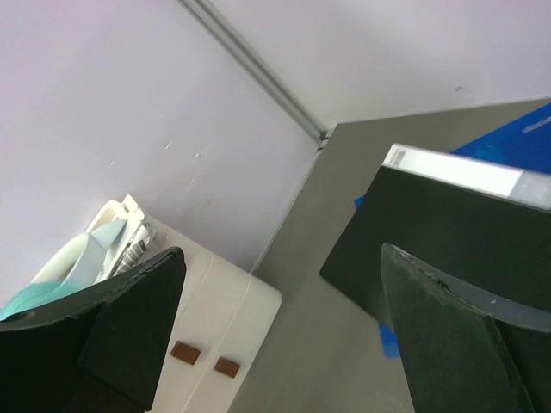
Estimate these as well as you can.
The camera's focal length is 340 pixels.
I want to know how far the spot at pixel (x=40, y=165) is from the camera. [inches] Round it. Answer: The distance between the lens and the spot at pixel (x=40, y=165) is 20 inches.
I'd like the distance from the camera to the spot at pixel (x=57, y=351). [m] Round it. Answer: The camera is separated from the spot at pixel (x=57, y=351) by 0.07 meters.
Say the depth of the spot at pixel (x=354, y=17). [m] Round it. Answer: Measured from the camera, the spot at pixel (x=354, y=17) is 0.48 meters away.
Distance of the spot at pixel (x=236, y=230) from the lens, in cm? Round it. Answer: The spot at pixel (x=236, y=230) lies at roughly 71 centimeters from the camera.
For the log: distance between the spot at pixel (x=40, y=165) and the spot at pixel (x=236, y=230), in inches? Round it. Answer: A string stretched from the spot at pixel (x=40, y=165) to the spot at pixel (x=236, y=230) would measure 14 inches.
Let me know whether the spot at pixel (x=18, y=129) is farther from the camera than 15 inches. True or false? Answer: True
